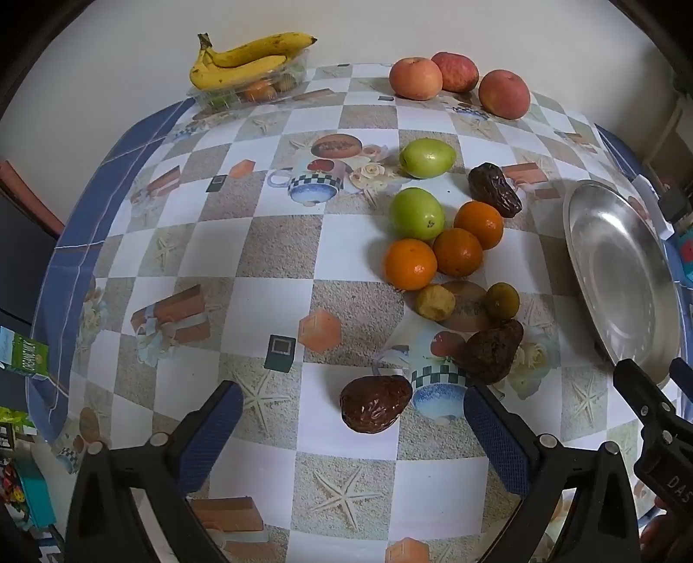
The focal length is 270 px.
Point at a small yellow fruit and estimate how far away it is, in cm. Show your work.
Location: (434, 303)
Edges: (427, 318), (443, 286)
Apparent size = sqrt((443 - 427)^2 + (318 - 286)^2) = 36 px
Physical size: about 2.3 cm
Depth = focal length * physical size / apparent size = 270 * 2.3 / 36 = 17.2 cm
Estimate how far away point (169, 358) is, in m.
0.181
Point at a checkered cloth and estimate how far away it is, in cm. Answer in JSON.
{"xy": [268, 259], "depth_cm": 20.3}
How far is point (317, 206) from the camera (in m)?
0.218
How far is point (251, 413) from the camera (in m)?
0.165
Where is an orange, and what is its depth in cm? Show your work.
Location: (410, 263)
Edges: (383, 264), (437, 264)
Apparent size = 437 - 383 = 54 px
Physical size: about 3.5 cm
Depth = focal length * physical size / apparent size = 270 * 3.5 / 54 = 17.5 cm
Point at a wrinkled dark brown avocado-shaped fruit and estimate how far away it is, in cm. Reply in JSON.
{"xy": [371, 401], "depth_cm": 13.4}
